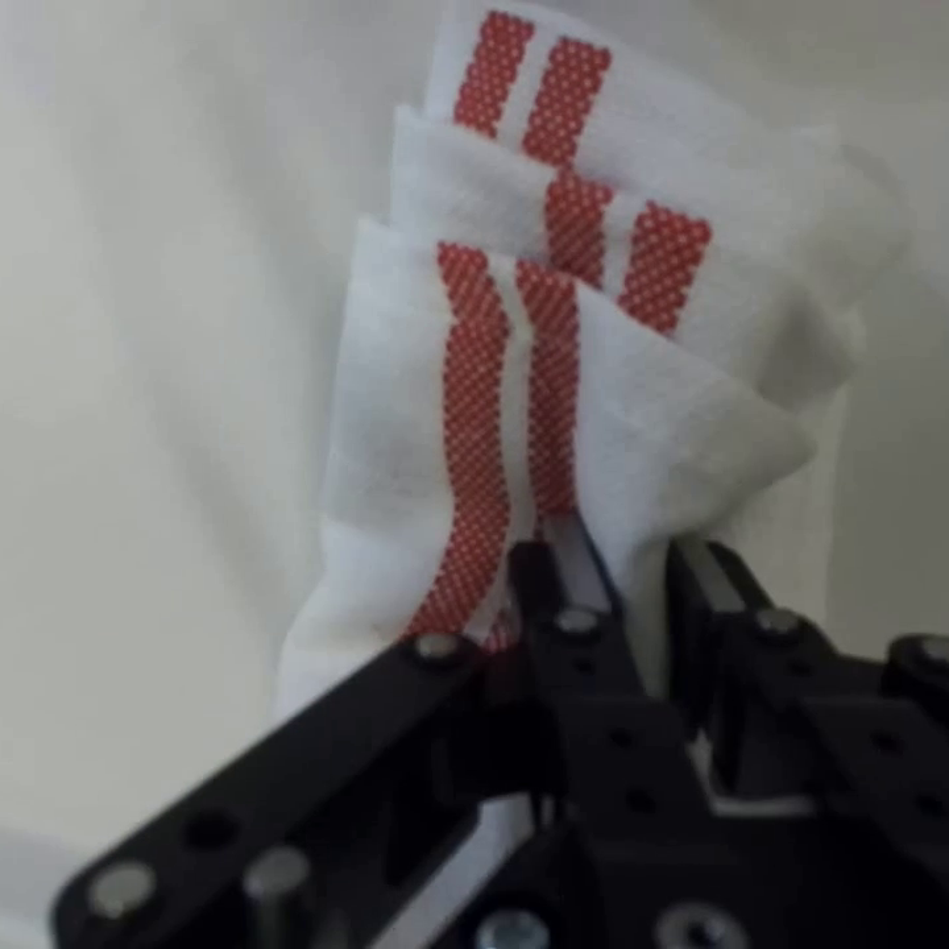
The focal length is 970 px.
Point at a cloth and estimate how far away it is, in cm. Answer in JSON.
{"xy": [381, 421], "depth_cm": 16.5}
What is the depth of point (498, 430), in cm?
15.9
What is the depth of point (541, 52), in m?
0.149
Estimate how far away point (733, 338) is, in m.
0.143
